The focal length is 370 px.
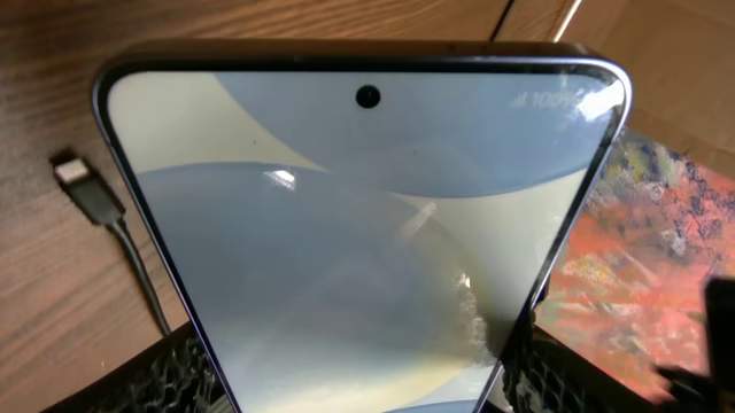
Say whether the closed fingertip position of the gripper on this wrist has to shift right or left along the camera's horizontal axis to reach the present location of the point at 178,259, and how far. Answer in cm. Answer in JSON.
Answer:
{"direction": "left", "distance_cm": 3.5}

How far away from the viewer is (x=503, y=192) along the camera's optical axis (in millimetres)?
66

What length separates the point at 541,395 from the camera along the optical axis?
3.16 inches

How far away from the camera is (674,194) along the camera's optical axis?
77.1 centimetres

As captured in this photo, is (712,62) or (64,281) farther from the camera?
(712,62)

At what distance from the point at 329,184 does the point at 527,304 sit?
0.180ft

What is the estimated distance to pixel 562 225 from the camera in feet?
0.234

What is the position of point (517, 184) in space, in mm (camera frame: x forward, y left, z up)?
(65, -26, 4)

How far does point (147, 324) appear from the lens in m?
0.206

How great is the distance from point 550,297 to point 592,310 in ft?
0.387

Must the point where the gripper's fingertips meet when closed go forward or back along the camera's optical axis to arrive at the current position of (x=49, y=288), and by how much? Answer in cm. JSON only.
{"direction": "forward", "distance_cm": 5.2}

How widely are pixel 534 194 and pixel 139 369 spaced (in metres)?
0.077

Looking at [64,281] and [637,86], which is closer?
[64,281]

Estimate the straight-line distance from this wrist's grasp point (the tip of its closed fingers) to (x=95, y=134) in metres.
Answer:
0.112

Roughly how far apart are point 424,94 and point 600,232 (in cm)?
104.9

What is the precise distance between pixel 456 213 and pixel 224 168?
0.041 metres

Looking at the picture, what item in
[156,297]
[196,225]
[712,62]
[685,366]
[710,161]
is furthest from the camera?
[685,366]

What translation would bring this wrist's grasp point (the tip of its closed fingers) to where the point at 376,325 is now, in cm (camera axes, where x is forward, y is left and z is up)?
(-0.9, -0.3, 0.6)

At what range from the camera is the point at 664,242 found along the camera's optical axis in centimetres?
83.8

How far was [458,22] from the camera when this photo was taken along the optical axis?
0.848ft

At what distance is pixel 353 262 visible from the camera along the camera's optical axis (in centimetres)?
7.4

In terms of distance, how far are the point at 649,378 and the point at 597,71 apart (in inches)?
54.49

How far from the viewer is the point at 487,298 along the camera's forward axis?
83mm

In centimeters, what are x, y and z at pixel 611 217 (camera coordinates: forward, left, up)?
(89.1, -58.5, -2.4)

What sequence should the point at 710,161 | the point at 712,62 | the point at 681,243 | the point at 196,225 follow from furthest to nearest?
the point at 681,243 > the point at 710,161 > the point at 712,62 > the point at 196,225

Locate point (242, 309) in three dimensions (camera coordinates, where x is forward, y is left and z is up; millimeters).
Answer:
(80, 27, -22)

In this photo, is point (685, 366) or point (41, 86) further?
point (685, 366)
